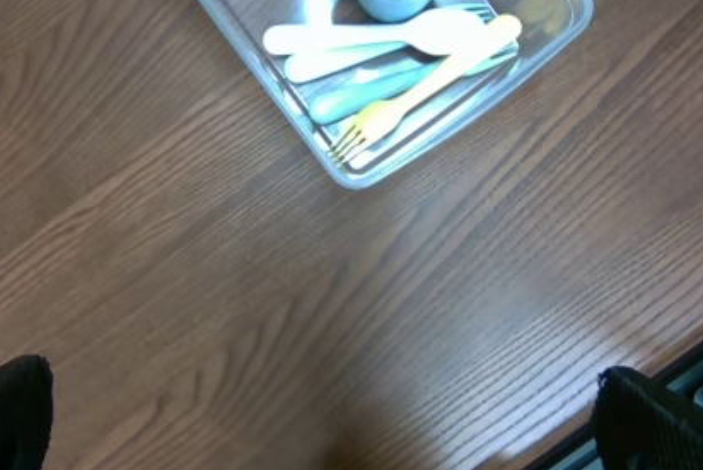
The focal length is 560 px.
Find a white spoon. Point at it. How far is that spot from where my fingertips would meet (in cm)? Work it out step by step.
Where the fingertips would meet: pixel (320, 384), depth ≈ 9.5 cm
White spoon: pixel (444, 29), depth ≈ 39.7 cm
Forward = object depth - fingertip depth = 39.7 - 9.5 = 30.2 cm
Right of the fingertips ≈ 8.5 cm
Down from the fingertips ≈ -14.6 cm
Straight-line distance = √(forward² + right² + down²) = √(30.2² + 8.5² + (-14.6)²) = 34.6 cm
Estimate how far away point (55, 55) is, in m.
0.437
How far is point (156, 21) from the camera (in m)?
0.433
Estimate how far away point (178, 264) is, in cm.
43.1
